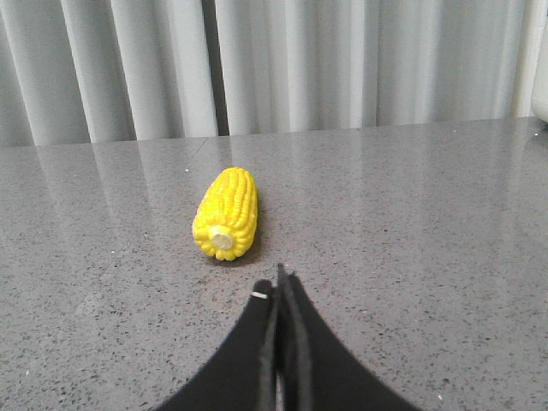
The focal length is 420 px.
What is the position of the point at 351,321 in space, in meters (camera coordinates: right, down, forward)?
(0.051, 0.079, 0.267)

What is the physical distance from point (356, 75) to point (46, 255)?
54.2 cm

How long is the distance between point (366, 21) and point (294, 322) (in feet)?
2.244

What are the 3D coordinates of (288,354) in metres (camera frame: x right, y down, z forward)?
(0.003, 0.031, 0.082)

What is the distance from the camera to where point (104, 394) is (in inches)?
8.92

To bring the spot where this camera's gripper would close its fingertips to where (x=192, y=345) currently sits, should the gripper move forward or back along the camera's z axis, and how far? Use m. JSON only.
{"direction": "forward", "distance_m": 0.141}

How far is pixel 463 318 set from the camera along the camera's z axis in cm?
26.2

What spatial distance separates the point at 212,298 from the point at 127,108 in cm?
59.7

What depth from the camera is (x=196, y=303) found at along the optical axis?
29.6cm

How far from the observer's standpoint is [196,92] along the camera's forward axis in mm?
760

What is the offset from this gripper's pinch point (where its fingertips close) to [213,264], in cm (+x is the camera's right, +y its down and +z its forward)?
(-5.0, 2.4, 22.8)

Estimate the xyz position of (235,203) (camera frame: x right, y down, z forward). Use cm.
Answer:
(-2.9, 0.6, 35.0)

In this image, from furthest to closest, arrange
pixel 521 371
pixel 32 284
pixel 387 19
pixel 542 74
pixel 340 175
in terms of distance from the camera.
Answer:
pixel 387 19, pixel 542 74, pixel 340 175, pixel 32 284, pixel 521 371

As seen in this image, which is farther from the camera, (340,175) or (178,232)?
(340,175)

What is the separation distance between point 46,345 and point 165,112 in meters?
0.585

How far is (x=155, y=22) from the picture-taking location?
0.736 meters

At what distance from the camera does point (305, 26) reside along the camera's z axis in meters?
0.689

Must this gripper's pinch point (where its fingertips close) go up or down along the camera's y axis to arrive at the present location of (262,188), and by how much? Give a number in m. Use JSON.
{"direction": "up", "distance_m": 0.040}

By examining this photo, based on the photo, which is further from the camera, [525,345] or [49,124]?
[49,124]

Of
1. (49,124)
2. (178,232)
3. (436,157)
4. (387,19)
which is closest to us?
(178,232)

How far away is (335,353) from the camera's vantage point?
0.252 ft

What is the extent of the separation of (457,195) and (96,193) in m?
0.415

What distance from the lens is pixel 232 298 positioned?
298 millimetres

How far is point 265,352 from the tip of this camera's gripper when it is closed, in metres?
0.039

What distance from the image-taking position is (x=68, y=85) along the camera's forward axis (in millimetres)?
774

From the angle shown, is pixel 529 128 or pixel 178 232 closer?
pixel 178 232

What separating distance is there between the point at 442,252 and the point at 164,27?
2.001 feet
